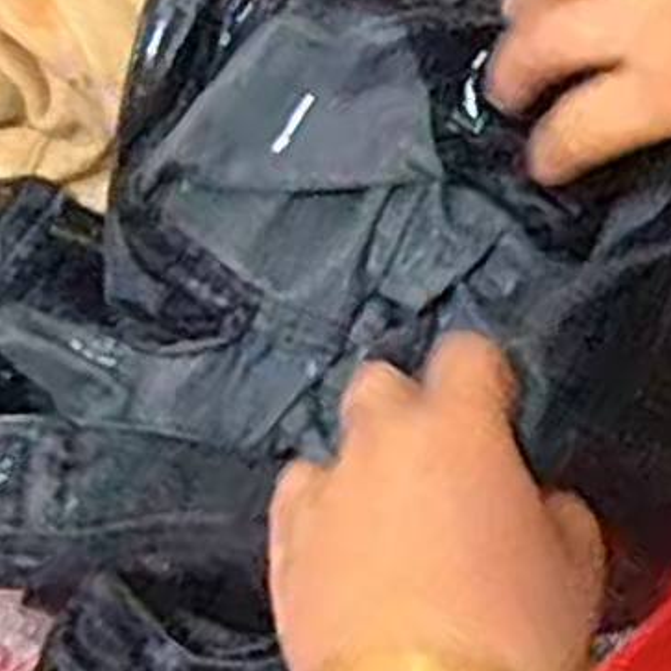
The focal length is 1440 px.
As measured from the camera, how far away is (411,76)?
49.8cm

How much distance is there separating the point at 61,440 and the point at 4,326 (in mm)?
64

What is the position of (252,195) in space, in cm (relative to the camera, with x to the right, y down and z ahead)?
(-2.9, -5.0, 51.7)

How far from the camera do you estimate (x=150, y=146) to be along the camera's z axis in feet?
1.705

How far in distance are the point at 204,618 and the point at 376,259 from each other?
0.133 metres

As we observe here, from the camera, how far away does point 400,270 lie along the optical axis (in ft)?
1.694

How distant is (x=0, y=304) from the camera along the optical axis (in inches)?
21.51

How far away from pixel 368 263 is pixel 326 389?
0.047m

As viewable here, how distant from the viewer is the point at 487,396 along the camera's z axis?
15.08 inches

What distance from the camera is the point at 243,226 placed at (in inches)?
20.33

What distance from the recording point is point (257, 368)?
0.510m

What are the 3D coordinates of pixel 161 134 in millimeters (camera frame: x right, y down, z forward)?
(-62, -72, 519)

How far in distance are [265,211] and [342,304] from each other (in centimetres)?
4.3

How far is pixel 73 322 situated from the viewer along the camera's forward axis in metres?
0.555

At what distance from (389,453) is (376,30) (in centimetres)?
17.4

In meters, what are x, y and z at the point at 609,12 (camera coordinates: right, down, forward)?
(0.076, -0.090, 0.391)

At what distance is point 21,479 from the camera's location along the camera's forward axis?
0.501 meters
